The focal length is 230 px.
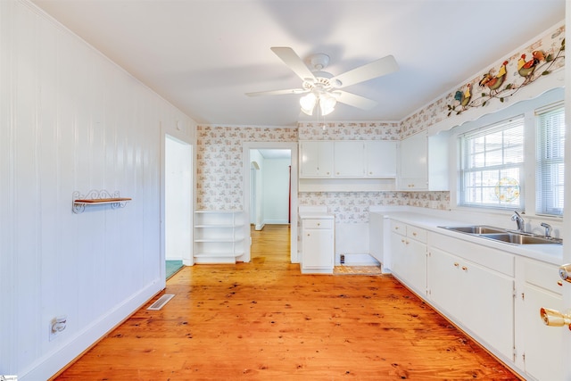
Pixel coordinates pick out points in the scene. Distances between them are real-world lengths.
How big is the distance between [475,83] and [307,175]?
2.21m

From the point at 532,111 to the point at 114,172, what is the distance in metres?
3.68

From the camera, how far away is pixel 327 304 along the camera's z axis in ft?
8.18

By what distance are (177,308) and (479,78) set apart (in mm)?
3827

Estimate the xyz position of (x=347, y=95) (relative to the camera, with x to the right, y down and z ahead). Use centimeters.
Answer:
(55, -85, 202)

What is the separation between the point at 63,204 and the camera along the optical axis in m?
1.61

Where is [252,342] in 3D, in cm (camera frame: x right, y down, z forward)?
(-27, 127, 189)

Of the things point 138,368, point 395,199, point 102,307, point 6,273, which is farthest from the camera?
point 395,199

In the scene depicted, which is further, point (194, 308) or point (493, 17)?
point (194, 308)

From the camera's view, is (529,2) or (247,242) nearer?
(529,2)

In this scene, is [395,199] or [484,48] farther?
[395,199]

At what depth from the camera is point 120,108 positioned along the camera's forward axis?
2.16 m

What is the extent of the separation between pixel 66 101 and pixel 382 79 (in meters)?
2.69

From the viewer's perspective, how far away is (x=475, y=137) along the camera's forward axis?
2611mm

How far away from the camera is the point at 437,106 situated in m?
2.81

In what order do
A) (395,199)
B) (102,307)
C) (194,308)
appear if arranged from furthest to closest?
(395,199) > (194,308) > (102,307)

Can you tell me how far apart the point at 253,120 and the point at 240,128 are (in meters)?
0.44

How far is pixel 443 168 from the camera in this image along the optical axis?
2.91 meters

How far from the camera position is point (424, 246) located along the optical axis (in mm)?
2416

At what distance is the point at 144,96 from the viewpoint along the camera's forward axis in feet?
8.17

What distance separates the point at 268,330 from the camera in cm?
204

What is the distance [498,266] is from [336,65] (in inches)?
78.7

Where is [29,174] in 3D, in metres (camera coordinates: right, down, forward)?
(-1.58, -0.10, 1.40)
